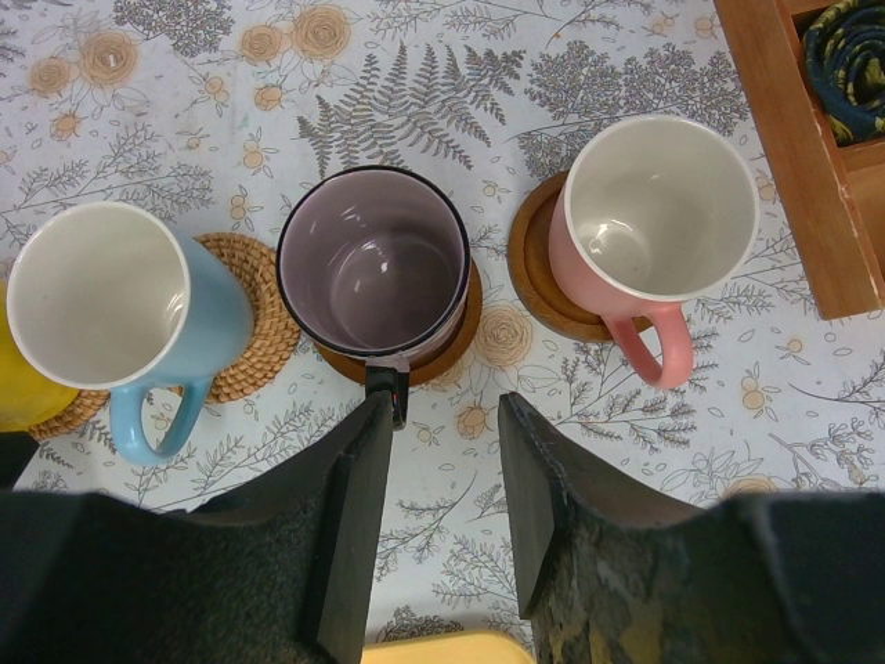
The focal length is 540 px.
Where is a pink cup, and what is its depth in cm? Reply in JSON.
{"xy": [656, 215], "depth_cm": 29.9}
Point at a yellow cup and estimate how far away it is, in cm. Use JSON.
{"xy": [32, 400], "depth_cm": 28.4}
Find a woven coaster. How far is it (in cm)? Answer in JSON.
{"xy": [87, 401], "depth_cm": 33.0}
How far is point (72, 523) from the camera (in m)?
0.033
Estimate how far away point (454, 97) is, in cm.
35.3
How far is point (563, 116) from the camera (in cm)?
34.9
